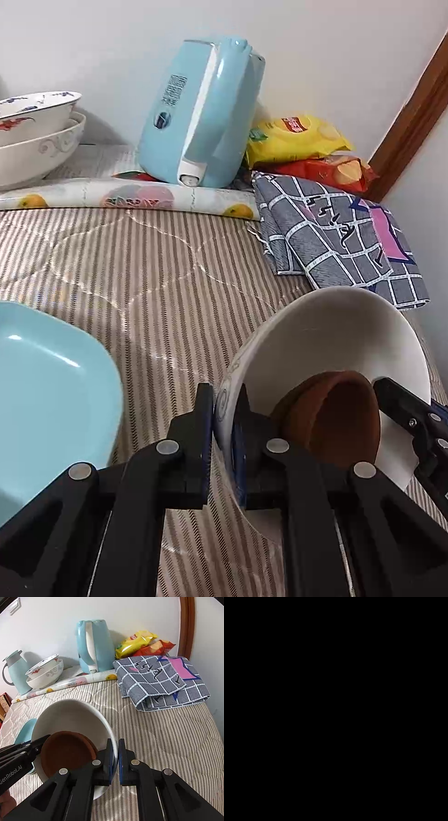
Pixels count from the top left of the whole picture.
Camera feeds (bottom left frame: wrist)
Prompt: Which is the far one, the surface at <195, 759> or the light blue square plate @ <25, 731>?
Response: the light blue square plate @ <25, 731>

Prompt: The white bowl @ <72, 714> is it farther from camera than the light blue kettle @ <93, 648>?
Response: nope

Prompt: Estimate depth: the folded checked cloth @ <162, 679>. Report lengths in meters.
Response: 0.270 meters

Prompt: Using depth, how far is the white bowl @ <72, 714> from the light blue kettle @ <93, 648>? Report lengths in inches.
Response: 10.3 inches

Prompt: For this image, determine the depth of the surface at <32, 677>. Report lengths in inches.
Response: 13.1 inches

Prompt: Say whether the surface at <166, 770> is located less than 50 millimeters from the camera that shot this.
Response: nope

